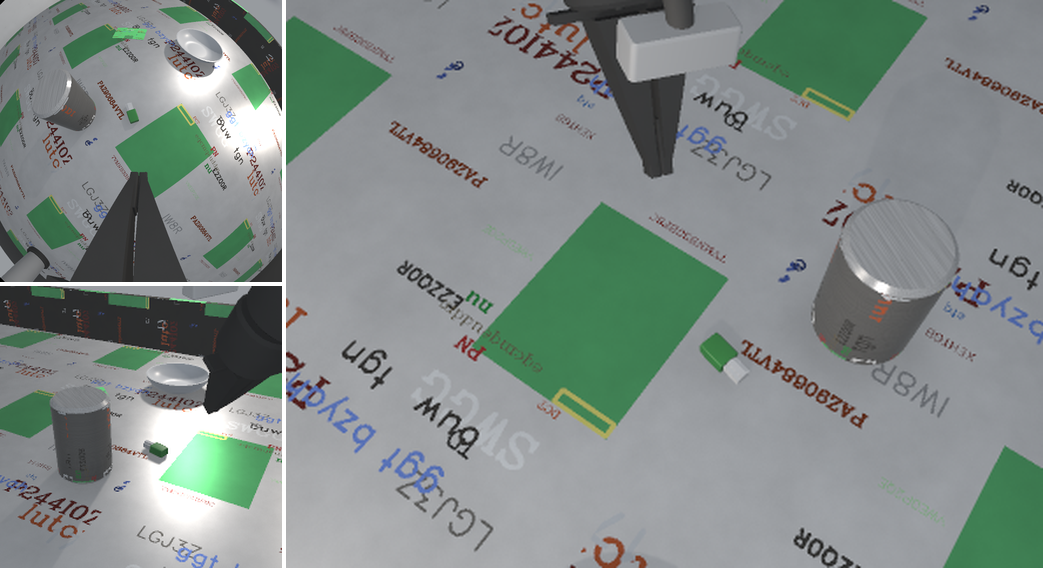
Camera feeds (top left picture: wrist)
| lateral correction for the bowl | right |
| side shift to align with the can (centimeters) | left by 9.4 |
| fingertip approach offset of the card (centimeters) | 28.4 |
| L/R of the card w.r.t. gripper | left |
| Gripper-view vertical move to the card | up |
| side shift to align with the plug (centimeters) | left by 2.3 |
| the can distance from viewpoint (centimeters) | 12.1 |
